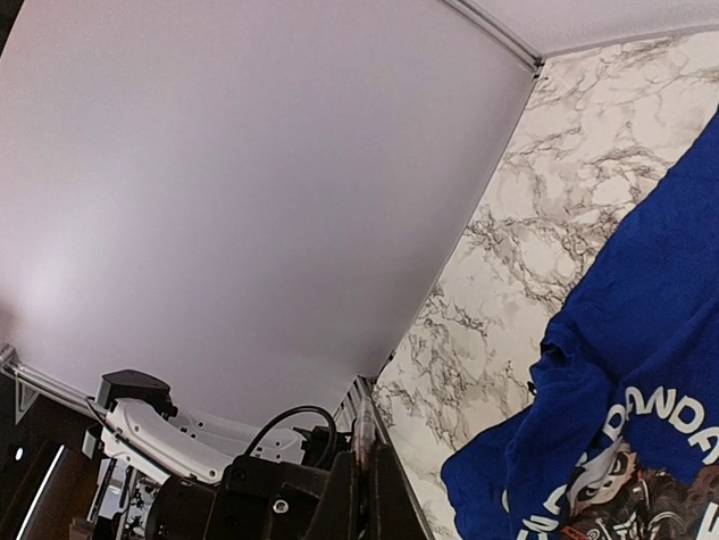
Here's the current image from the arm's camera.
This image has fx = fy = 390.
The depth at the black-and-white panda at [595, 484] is 0.25 meters.
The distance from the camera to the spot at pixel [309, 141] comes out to 0.63 meters.
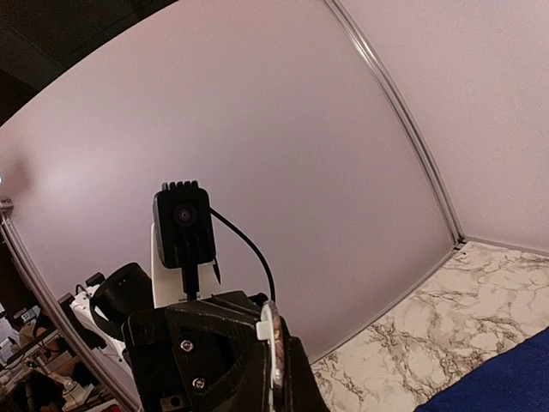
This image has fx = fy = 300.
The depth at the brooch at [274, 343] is 0.08 meters.
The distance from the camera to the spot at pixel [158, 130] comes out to 0.62 meters.
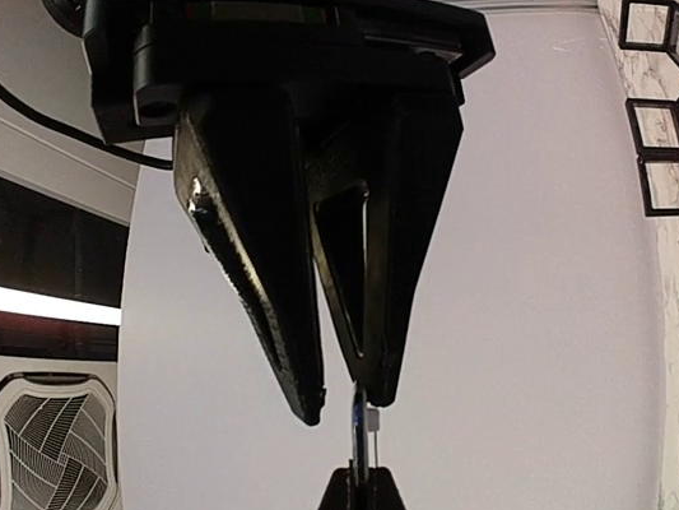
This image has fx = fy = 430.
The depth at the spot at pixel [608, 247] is 0.55 meters.
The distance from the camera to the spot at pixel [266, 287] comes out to 0.09 meters.
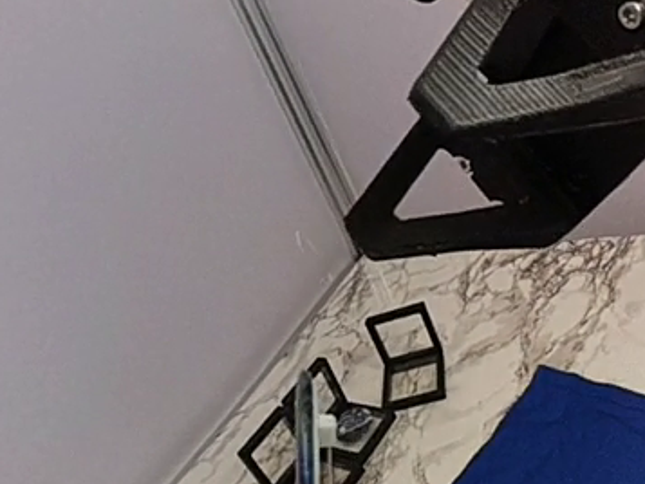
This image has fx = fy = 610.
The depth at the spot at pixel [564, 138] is 0.18 meters.
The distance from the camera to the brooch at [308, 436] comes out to 0.09 meters.
